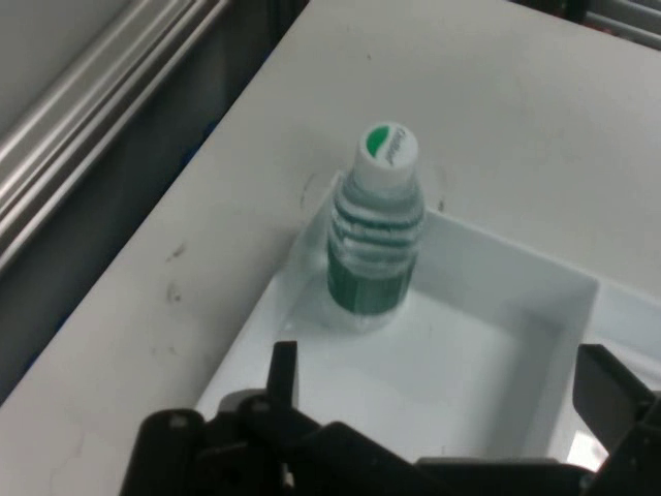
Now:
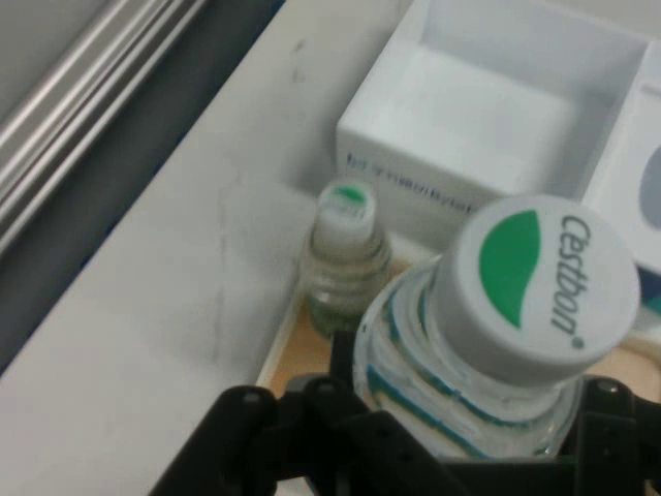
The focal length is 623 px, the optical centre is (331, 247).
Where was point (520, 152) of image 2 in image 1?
[448, 406]
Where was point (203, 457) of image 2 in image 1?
on the gripper
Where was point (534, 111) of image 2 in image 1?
[466, 346]
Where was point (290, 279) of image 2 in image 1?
out of view
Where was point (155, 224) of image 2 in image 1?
out of view
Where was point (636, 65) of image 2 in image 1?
[589, 305]
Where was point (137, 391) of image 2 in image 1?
out of view
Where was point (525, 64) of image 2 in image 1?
[454, 282]
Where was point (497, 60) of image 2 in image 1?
[421, 275]
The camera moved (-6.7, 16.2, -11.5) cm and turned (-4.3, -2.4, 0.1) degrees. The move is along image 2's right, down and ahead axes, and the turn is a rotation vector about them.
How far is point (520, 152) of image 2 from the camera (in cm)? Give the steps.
Match in image 1: (448, 406)
Lens distortion: small
Corrected for the turn = (448, 406) rotated by (4.3, 2.4, -0.1) degrees = (473, 358)
Parallax in y = 358 - 152 = 206 px
Pixels from centre = 358 - 247 = 111 px
Depth = (focal length * move down - pixels from centre * move ahead) / parallax = (623 * 16.2 - 111 * (-11.5)) / 206 = (10092.6 - (-1276.5)) / 206 = 11369.1 / 206 = 55.2 cm
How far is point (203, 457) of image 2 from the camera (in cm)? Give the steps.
Match in image 1: it moves with the camera, so can't triangulate
Estimated depth ≈ 10.8 cm
